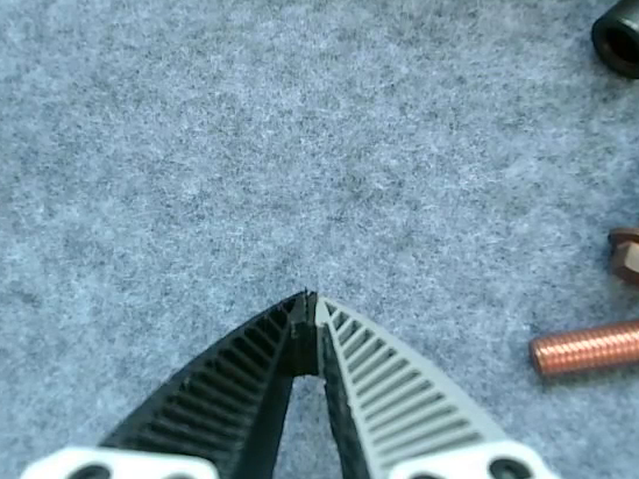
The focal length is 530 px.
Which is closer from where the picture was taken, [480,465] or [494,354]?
[480,465]

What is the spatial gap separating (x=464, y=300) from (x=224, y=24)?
9.1 centimetres

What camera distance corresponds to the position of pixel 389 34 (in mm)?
129

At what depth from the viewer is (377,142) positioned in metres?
0.129

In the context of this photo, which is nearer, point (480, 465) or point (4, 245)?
point (480, 465)

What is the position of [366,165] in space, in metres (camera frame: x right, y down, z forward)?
(0.011, -0.018, 0.129)

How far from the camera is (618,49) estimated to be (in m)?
0.120

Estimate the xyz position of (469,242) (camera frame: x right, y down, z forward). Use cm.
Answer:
(3.6, 0.1, 12.6)

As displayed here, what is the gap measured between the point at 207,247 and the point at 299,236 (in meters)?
0.023

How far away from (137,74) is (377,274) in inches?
3.12

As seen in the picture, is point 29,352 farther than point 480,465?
Yes

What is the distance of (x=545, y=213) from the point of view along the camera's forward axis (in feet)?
0.411

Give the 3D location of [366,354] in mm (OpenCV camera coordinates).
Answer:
(9, 22, 100)

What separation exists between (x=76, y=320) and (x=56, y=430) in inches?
1.10

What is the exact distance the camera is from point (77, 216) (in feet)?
0.446

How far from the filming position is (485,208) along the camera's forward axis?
0.415 ft

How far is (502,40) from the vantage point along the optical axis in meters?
0.127

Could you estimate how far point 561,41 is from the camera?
126 mm

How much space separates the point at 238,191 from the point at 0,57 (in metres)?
0.073

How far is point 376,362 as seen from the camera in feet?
0.321
